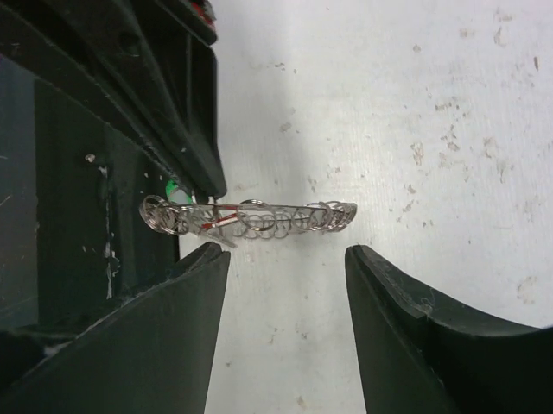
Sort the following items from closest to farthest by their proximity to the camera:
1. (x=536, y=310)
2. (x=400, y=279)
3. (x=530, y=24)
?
(x=400, y=279) < (x=536, y=310) < (x=530, y=24)

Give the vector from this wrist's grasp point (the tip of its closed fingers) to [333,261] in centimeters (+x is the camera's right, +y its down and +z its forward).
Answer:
(4.8, 3.1, 18.3)

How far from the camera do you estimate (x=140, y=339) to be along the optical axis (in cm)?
6.9

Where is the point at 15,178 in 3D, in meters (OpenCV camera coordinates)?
(-0.254, -0.028, 0.373)

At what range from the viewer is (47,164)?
14.56 inches

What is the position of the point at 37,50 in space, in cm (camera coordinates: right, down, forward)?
(-8.7, -5.7, 13.9)

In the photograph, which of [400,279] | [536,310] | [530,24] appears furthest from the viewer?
[530,24]

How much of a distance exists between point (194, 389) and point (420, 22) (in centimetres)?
37.0

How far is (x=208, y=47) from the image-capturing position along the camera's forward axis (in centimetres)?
19.6

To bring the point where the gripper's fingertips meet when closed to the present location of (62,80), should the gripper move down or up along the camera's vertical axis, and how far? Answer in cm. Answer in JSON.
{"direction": "up", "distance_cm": 6.8}

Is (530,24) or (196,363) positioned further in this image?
(530,24)

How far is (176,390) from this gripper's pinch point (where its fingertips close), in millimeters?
71

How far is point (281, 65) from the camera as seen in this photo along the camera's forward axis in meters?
0.359

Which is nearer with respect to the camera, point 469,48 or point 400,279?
point 400,279

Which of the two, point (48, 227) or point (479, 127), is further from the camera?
point (48, 227)

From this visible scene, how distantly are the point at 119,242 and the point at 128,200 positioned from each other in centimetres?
4.0

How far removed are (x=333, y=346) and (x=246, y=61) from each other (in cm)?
27.6

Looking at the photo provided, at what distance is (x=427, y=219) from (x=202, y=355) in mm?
267

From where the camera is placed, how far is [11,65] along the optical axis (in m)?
0.387

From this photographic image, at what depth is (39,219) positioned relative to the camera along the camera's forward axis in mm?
365

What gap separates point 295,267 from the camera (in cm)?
33.6

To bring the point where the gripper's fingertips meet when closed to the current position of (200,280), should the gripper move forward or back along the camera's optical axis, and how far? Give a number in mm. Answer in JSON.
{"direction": "back", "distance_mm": 38}

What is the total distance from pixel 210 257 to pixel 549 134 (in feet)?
1.130

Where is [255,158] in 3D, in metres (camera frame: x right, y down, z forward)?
(-0.019, -0.045, 0.351)

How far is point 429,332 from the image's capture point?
6.2 cm

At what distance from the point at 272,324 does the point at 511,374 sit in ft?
0.995

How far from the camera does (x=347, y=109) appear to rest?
34.8 cm
